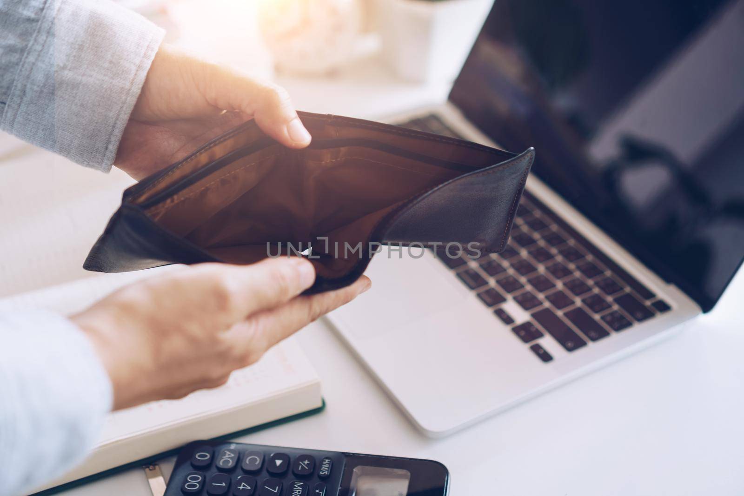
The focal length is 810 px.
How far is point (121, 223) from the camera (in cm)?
35.5
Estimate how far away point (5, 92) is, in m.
0.464
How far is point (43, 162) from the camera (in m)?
0.609
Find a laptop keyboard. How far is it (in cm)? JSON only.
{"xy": [550, 277], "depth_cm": 50.4}
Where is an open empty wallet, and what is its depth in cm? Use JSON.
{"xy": [315, 201], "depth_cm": 43.3}
